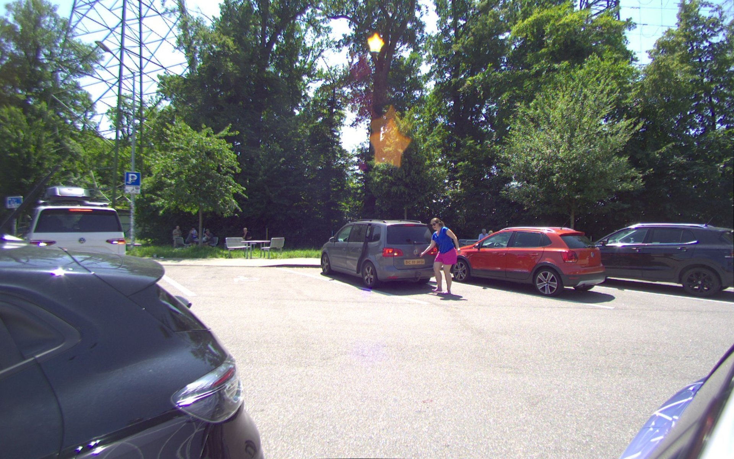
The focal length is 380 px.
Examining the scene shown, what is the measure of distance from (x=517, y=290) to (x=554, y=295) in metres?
0.81

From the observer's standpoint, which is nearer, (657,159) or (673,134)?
(657,159)

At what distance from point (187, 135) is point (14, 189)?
18240mm

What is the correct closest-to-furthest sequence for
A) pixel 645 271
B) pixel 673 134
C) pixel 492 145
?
pixel 645 271
pixel 673 134
pixel 492 145

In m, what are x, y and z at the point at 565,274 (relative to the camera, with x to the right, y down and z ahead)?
(4.30, 1.01, 8.01)

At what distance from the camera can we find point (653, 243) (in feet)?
29.9

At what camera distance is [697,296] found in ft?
26.7

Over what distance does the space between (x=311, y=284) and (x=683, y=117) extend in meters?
24.4

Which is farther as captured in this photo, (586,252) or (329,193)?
(329,193)

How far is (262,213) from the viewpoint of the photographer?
28.0m

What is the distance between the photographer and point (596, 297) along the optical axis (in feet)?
26.4

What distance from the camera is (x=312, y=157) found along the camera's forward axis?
2641 centimetres

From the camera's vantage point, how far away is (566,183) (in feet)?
56.9

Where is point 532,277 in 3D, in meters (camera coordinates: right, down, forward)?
(3.87, 1.14, 8.62)

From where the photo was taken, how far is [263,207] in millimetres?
26233

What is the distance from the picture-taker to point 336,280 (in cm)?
1015

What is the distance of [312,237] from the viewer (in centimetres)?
2885

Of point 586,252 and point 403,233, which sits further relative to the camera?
point 403,233

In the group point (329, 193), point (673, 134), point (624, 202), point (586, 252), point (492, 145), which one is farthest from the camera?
point (329, 193)

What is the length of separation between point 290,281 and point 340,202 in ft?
65.9

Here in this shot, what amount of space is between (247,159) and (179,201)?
11.4 metres

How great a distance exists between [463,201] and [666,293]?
16.7 metres

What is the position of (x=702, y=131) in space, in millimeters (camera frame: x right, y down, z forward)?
(20744, -5515, 23125)
